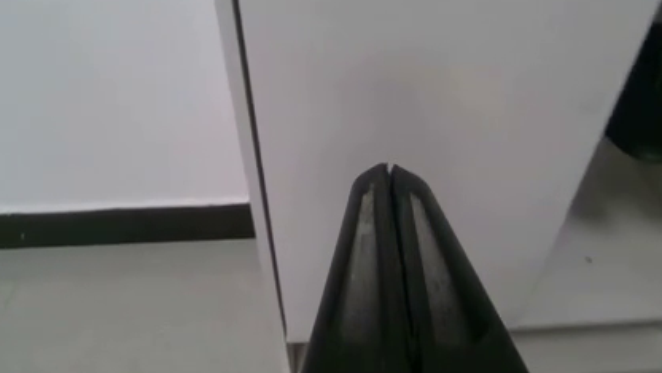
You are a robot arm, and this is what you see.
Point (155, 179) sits 81.6cm from the camera.
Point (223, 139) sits 77.1cm from the camera.
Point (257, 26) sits 31.9cm from the camera.
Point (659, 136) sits 45.7cm from the camera.
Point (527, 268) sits 51.5cm from the camera.
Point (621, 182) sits 76.9cm from the camera.
